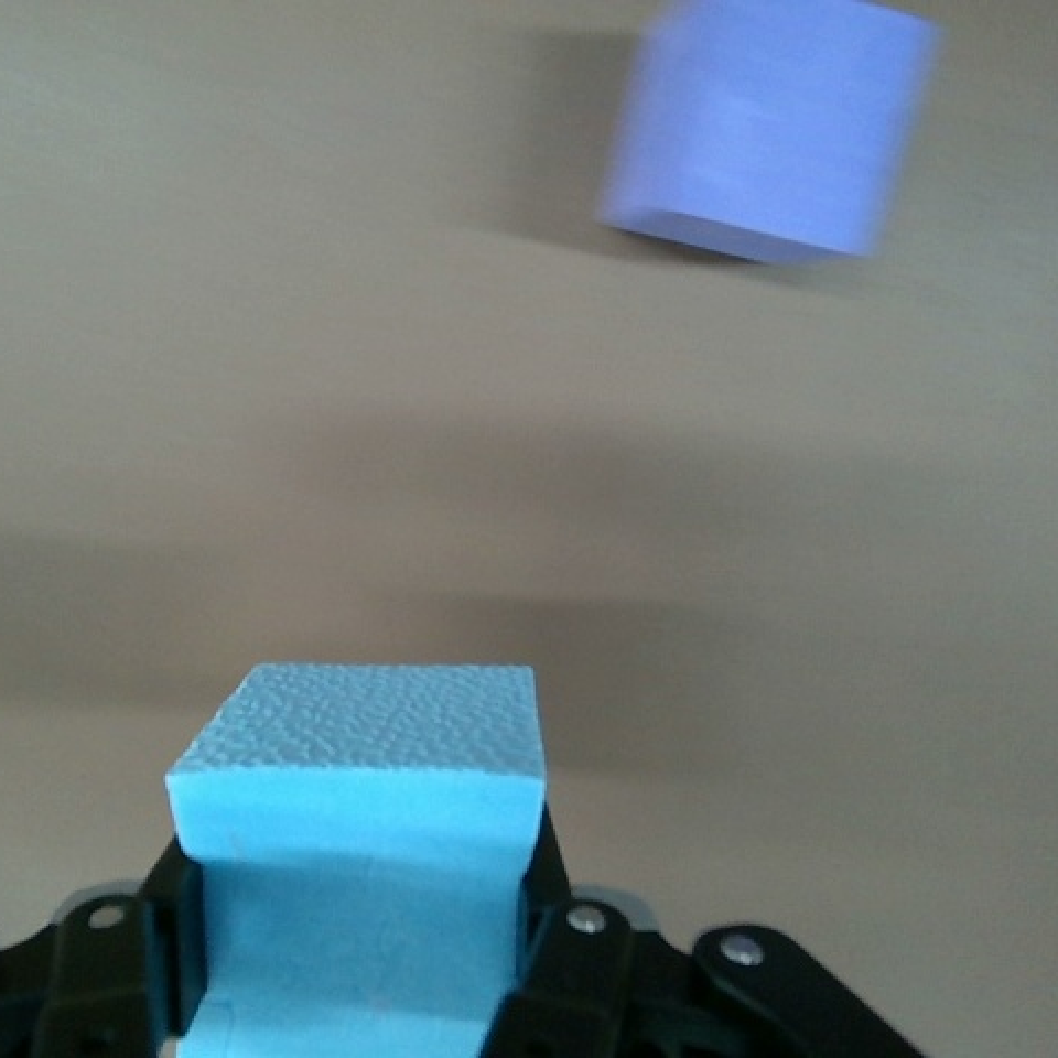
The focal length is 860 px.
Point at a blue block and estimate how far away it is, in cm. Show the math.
Position in the image: (355, 803)
Endpoints: (199, 861), (527, 861)
Span in pixels = 527 - 199 = 328 px
True span ≈ 5.2 cm
Depth = focal length * true span / span in pixels = 860 * 5.2 / 328 = 13.6 cm
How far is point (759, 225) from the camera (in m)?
0.239
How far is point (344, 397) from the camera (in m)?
0.301
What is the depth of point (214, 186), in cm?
28.0
